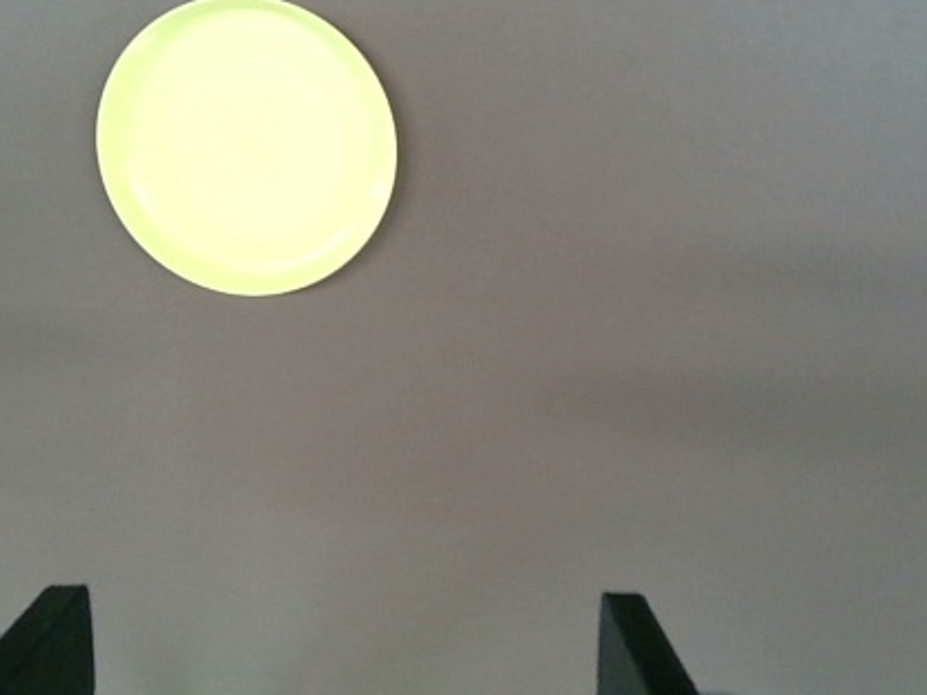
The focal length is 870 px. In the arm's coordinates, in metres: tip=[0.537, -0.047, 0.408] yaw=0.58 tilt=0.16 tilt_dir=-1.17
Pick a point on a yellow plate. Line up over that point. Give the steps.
Yellow plate: pixel (244, 116)
Spot straight below the gripper: (406, 217)
Offset right in the image ~ -0.102 m
Offset up in the image ~ 0.065 m
Image right, in the arm's axes = (cos(yaw), sin(yaw)) = (cos(0.58), sin(0.58)) = (0.836, 0.548)
Image up, in the arm's axes = (-sin(yaw), cos(yaw)) = (-0.548, 0.836)
Move = offset right * image right + offset up * image up = -0.102 * (0.836, 0.548) + 0.065 * (-0.548, 0.836) = (-0.121, -0.002) m
Target = tip + move = (0.537, -0.047) + (-0.121, -0.002) = (0.416, -0.049) m
Distance to move = sqrt((-0.121)**2 + (-0.002)**2) = 0.121 m
Already lined up (within 0.02 m)? 0.121 >= 0.02, so no
